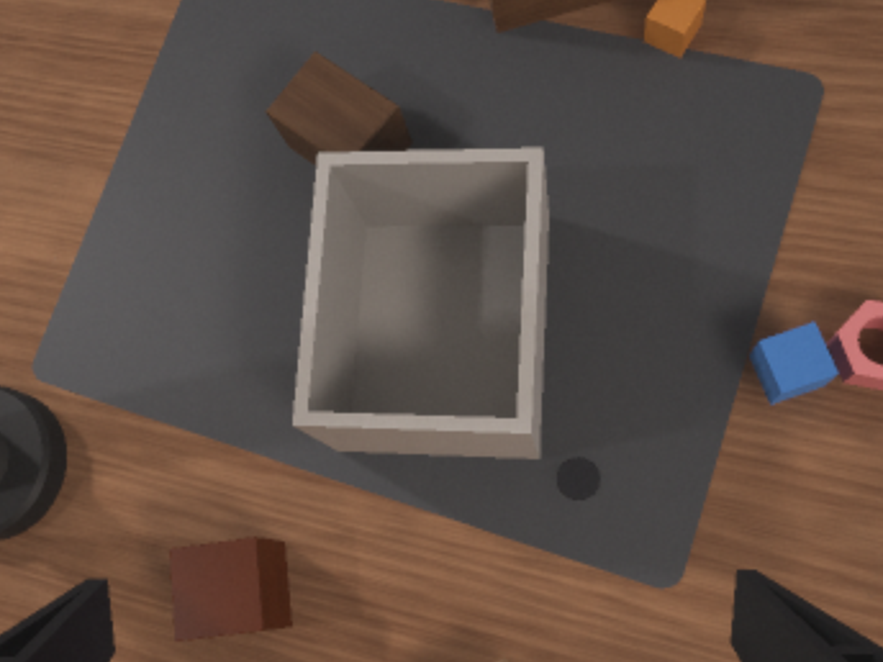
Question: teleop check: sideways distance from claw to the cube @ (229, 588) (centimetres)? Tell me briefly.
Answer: From here, 9.4 cm left.

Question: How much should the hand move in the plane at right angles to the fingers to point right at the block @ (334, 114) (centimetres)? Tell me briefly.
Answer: About 4.6 cm left and 10.1 cm up.

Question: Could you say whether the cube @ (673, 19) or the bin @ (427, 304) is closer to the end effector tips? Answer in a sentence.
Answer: The bin is nearest.

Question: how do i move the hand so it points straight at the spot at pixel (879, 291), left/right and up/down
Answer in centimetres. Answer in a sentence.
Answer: Shift it 23.8 cm right and 1.1 cm up.

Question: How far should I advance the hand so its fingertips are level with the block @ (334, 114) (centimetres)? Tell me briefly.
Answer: 37.6 cm more.

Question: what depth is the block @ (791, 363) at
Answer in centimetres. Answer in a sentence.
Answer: I'd estimate 43.2 cm.

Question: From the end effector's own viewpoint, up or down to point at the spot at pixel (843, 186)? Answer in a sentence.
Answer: It has to go up to point at the spot at pixel (843, 186).

